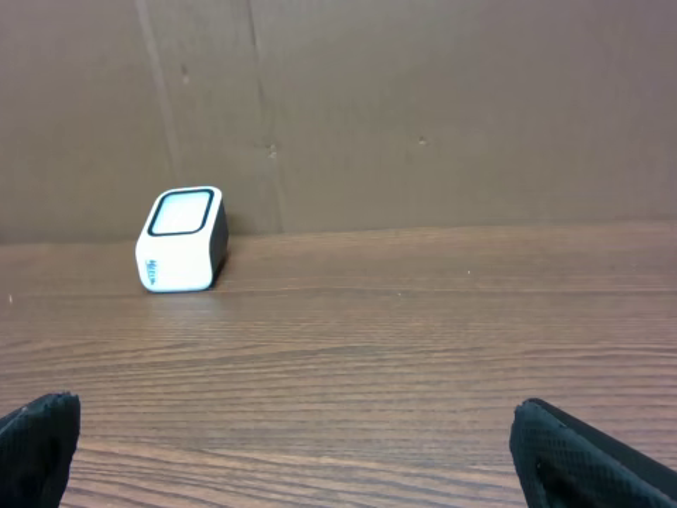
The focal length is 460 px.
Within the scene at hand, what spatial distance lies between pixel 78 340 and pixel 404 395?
0.33 meters

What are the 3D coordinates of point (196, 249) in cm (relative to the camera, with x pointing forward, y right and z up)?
(50.6, -16.1, 0.6)

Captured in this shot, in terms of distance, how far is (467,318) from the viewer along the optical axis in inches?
17.48

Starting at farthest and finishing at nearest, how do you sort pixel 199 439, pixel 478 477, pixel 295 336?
pixel 295 336
pixel 199 439
pixel 478 477

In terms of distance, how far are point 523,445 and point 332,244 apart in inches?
20.61

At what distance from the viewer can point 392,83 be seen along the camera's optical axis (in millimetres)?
564

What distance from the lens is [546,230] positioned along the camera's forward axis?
60.1 cm

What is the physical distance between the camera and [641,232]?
1.891ft

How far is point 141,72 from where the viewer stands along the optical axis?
0.58 metres

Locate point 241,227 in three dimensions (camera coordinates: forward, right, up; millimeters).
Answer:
(672, -145, 39)

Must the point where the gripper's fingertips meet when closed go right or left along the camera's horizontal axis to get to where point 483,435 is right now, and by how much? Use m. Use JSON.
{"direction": "right", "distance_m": 0.107}

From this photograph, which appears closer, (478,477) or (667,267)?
(478,477)

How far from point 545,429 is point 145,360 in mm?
401

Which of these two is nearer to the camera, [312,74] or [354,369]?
[354,369]

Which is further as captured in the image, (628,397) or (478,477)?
(628,397)

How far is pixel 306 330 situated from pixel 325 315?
3.0 cm

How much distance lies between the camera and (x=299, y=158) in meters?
0.62

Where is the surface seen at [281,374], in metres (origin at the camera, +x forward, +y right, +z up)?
(0.389, -0.049, -0.103)

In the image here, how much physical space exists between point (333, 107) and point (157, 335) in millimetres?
347

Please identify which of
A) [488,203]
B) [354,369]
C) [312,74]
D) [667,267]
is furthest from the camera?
[488,203]

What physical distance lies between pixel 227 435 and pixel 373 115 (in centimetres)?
41.7

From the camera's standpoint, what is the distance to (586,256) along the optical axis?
1.751ft

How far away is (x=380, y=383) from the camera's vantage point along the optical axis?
0.37 metres

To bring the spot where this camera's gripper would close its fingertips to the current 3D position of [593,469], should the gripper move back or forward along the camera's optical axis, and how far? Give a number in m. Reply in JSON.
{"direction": "back", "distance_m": 0.021}

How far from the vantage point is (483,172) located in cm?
60.1

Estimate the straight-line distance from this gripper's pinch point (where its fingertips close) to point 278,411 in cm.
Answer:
27.3

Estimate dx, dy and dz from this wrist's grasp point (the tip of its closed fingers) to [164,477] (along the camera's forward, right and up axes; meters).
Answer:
(0.206, -0.109, -0.118)
